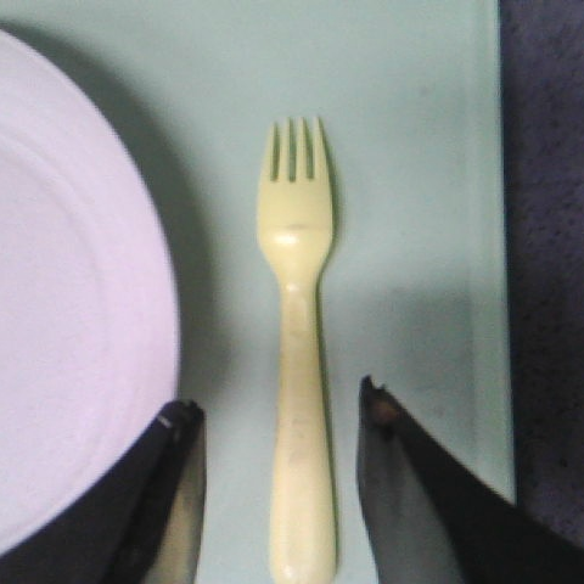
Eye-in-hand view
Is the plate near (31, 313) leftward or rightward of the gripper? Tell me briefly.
Left, no doubt.
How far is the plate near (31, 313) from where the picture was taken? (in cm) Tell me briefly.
It's roughly 22.0 centimetres from the lens.
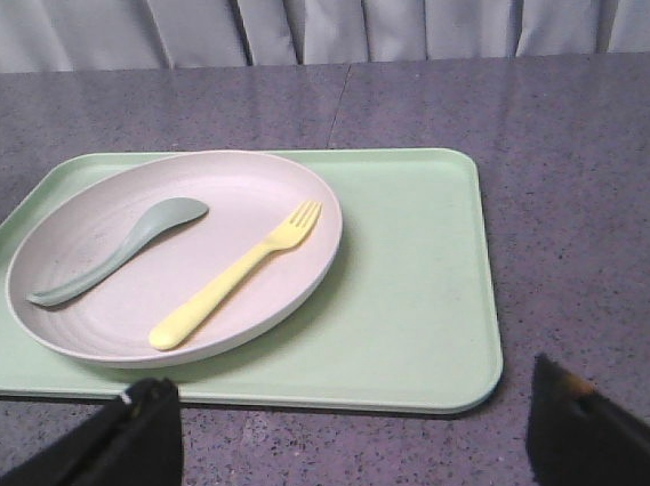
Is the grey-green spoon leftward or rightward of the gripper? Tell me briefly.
Left, no doubt.
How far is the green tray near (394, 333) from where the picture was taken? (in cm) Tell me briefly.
It's roughly 34.3 centimetres from the lens.
